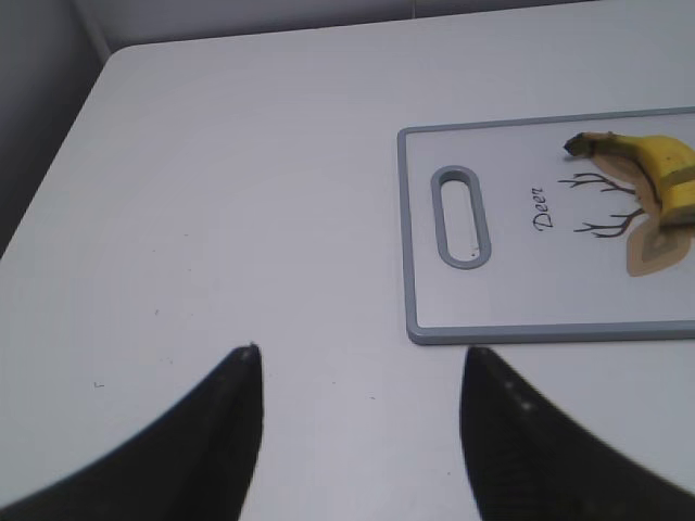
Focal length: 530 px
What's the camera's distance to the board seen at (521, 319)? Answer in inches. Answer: Depth: 14 in.
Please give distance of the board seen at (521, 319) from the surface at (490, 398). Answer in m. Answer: Estimated: 0.28 m.
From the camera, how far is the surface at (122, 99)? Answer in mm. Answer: 606 mm or so.
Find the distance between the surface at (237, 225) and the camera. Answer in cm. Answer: It's about 46 cm away.
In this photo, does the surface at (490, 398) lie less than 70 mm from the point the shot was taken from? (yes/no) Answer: No
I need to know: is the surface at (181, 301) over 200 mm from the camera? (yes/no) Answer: Yes
